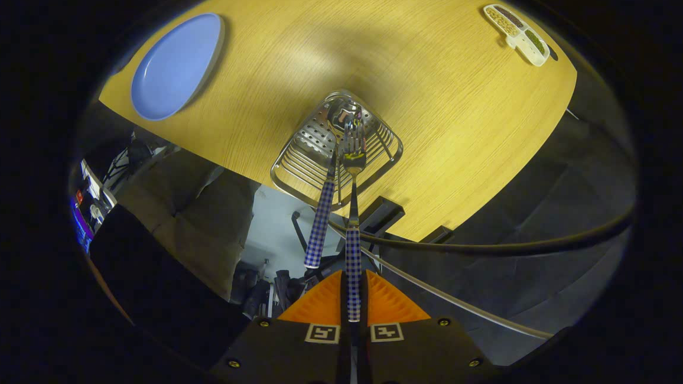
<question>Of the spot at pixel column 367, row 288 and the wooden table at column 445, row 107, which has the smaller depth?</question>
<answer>the spot at pixel column 367, row 288</answer>
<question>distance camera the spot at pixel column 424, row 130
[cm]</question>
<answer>22.3 cm</answer>
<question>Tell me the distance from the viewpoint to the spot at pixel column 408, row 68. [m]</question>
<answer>0.169 m</answer>
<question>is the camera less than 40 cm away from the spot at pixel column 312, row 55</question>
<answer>yes</answer>
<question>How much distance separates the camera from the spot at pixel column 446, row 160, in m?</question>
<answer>0.253 m</answer>
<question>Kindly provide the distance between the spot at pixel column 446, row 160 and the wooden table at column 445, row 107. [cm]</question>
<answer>9.2 cm</answer>
